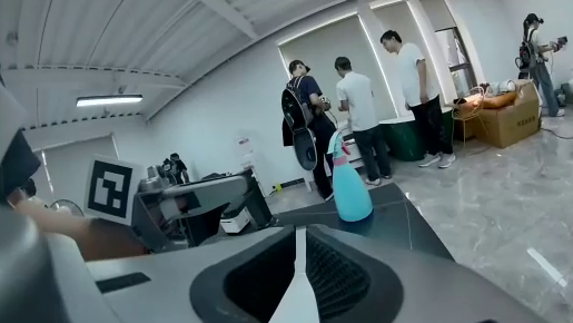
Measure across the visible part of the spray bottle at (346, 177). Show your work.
Real span ≈ 21.2 cm
Edges: (336, 133), (357, 219)
Apparent span = √((357 − 336)² + (219 − 133)²) = 89 px
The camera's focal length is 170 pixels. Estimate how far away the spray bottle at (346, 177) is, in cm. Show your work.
Depth = focal length × real span / apparent span = 170 × 21.2 / 89 = 40.5 cm
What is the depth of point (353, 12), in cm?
250.3
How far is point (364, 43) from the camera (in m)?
2.659
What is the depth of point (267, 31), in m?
2.603
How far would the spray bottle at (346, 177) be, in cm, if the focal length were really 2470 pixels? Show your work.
Depth = focal length × real span / apparent span = 2470 × 21.2 / 89 = 588.4 cm
